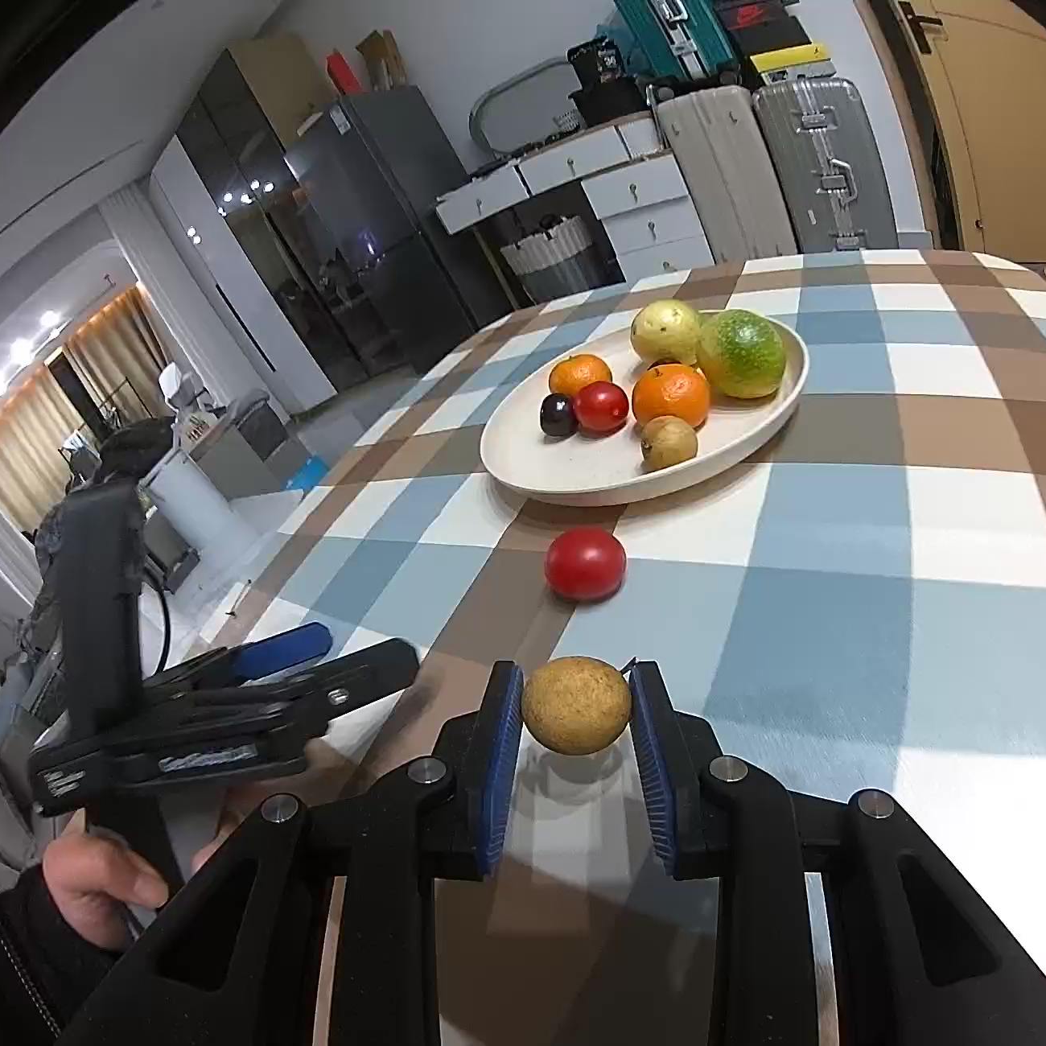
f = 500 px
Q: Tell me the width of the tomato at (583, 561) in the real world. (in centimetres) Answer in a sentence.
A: I'd put it at 3.2 cm.
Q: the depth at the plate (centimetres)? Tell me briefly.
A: Somewhere near 27.2 cm.
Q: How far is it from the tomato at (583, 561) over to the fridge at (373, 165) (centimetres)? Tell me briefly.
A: approx 222.1 cm
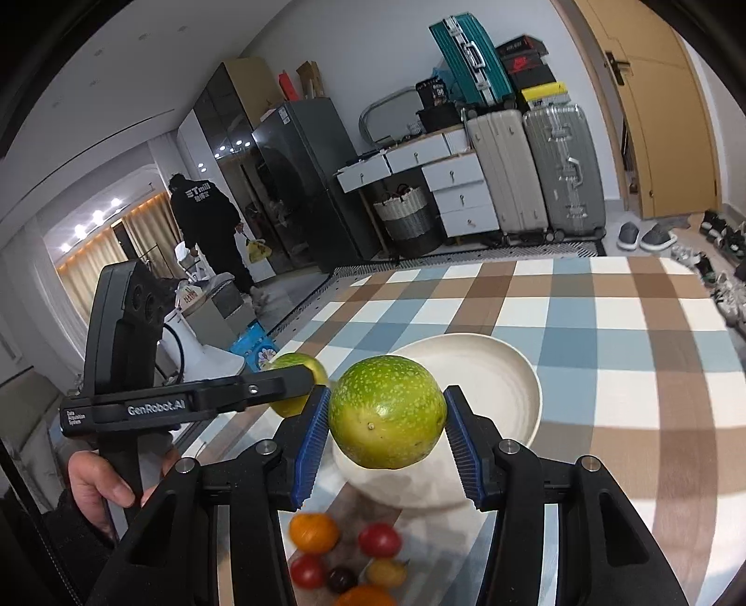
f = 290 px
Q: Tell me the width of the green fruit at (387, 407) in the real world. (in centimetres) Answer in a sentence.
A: I'd put it at 4.4 cm.
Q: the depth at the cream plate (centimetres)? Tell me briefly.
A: Somewhere near 26.2 cm.
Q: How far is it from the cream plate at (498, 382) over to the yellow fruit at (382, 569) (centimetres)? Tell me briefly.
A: approx 19.8 cm
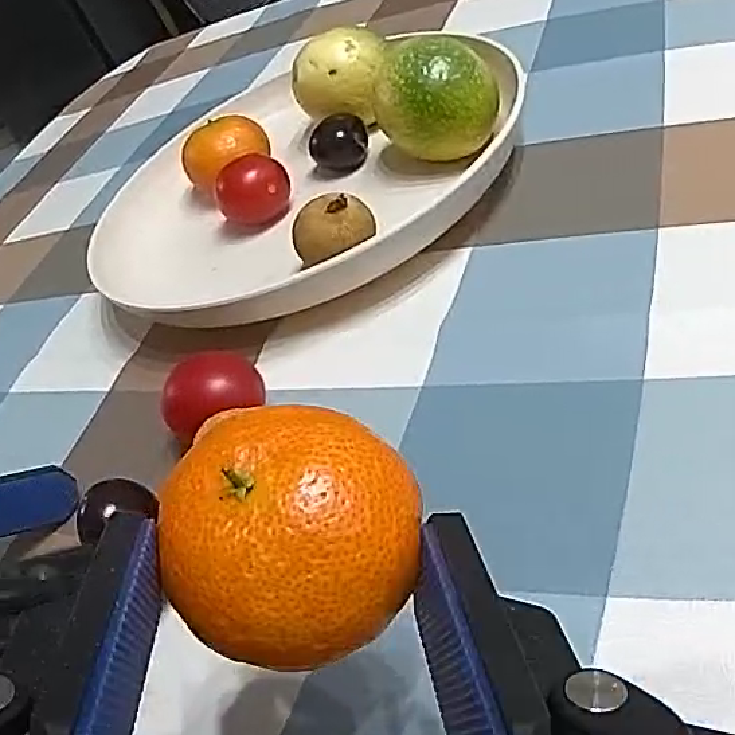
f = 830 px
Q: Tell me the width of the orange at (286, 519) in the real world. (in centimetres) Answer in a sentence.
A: I'd put it at 3.8 cm.
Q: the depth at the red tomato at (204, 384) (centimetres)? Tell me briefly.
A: Somewhere near 24.8 cm.
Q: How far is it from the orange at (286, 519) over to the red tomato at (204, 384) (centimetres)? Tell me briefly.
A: approx 14.0 cm
